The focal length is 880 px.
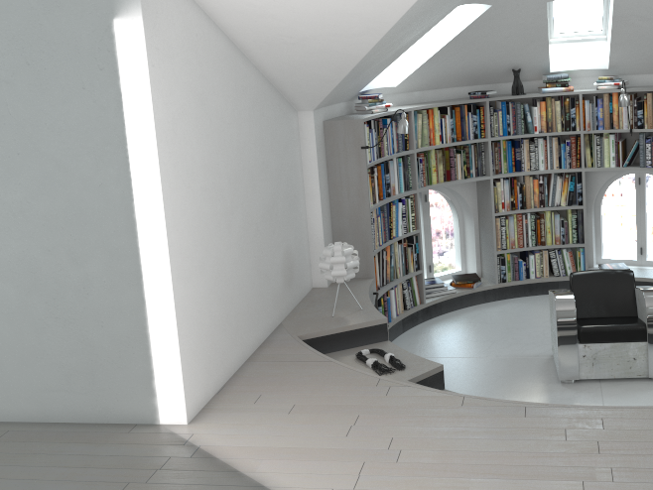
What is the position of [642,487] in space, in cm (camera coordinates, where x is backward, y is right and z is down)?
(-385, 138, 106)

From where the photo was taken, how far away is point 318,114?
719cm

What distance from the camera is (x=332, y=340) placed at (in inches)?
250

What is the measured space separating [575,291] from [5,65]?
4.56m

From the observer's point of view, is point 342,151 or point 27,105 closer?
point 27,105

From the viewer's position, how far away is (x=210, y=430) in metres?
4.85

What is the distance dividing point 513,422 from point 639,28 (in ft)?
15.2

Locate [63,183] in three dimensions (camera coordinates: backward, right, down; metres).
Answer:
(-4.80, -1.41, -0.34)

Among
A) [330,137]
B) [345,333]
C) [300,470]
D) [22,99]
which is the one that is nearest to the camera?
[300,470]

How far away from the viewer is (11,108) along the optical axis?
188 inches

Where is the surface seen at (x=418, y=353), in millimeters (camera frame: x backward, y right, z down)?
(-7652, 796, 934)

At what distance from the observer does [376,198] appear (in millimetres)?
7684

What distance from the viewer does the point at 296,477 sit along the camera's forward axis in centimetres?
426

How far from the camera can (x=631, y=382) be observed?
6.64 m

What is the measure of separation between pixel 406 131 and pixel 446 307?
7.15 feet

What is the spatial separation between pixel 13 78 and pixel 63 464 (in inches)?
79.4

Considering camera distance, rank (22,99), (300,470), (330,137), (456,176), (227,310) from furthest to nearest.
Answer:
1. (456,176)
2. (330,137)
3. (227,310)
4. (22,99)
5. (300,470)

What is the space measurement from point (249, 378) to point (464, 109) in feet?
13.2

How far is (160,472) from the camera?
444 cm

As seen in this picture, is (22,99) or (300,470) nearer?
(300,470)

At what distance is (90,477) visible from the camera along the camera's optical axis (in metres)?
4.47

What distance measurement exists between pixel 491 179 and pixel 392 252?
4.54 feet
